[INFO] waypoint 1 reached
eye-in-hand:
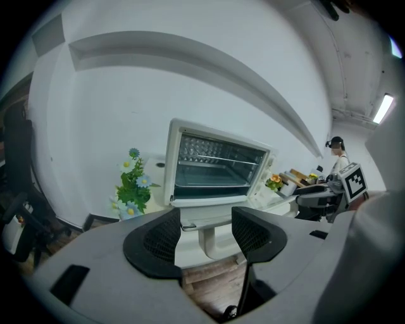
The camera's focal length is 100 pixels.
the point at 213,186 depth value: 33.0 centimeters.
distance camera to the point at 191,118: 58.5 centimeters.
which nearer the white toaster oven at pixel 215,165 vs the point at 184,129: The point at 184,129.
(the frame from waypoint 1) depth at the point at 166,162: 21.9 centimeters.
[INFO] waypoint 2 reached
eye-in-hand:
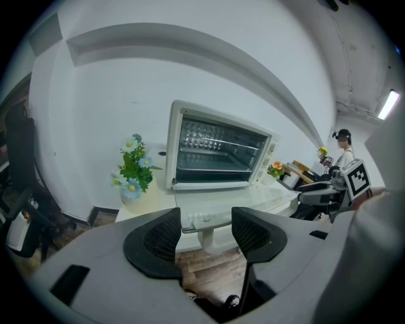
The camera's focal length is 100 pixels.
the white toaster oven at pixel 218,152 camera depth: 52.5 centimeters.
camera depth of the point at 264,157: 34.7 centimeters.
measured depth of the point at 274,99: 71.6 centimeters.
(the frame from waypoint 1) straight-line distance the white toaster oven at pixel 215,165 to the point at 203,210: 26.3 centimeters.
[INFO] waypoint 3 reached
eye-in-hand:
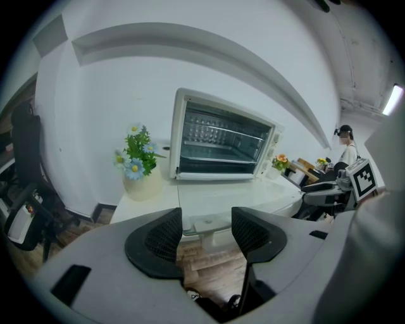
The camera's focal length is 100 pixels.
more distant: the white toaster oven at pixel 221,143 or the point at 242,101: The point at 242,101.
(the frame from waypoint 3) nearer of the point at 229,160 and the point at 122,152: The point at 122,152.
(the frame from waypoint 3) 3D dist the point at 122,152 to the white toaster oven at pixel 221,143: 48.3 centimeters.
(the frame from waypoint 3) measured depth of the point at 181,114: 21.4 centimeters.
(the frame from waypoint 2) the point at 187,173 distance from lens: 30.7 centimeters.
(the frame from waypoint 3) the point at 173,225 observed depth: 7.3 centimeters.
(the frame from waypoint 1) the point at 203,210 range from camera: 31.9 centimeters.
